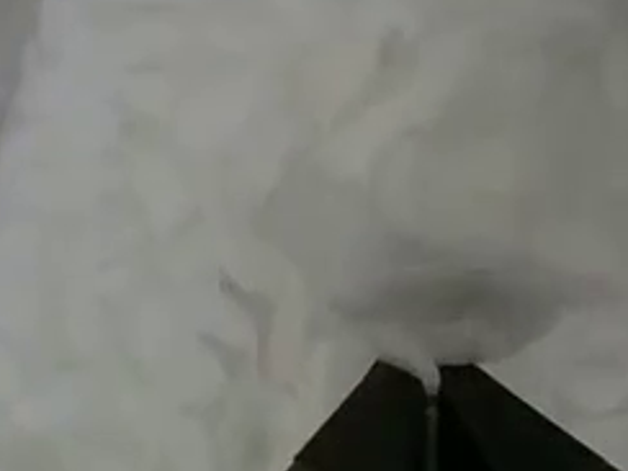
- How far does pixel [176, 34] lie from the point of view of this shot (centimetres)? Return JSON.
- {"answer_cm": 20.7}
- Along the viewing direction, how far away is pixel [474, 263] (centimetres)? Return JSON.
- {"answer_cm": 19.1}
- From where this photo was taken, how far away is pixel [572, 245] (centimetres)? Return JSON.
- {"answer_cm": 19.1}
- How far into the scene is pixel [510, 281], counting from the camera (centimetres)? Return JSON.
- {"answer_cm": 19.1}
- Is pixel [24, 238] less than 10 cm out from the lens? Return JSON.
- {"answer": false}
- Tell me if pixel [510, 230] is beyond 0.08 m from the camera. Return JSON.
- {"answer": true}
